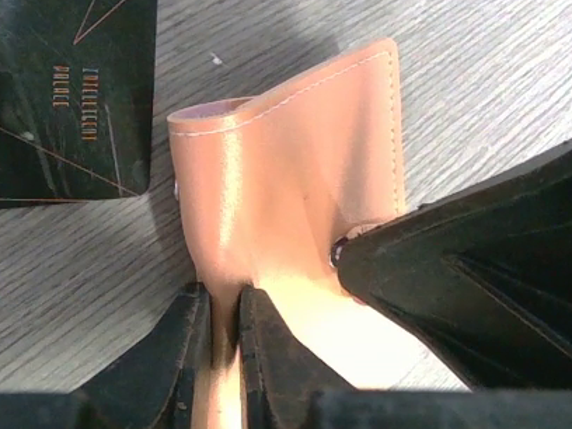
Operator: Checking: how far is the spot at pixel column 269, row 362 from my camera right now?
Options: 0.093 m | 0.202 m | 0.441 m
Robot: 0.093 m
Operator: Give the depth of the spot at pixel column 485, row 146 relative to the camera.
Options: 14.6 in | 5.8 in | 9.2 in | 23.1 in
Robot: 9.2 in
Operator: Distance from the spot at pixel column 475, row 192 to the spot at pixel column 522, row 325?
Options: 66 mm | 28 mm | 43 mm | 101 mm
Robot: 28 mm
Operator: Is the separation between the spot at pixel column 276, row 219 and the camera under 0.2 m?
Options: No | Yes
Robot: Yes
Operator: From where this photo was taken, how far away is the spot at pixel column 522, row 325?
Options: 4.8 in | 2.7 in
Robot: 4.8 in
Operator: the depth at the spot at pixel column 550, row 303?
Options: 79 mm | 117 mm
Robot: 117 mm
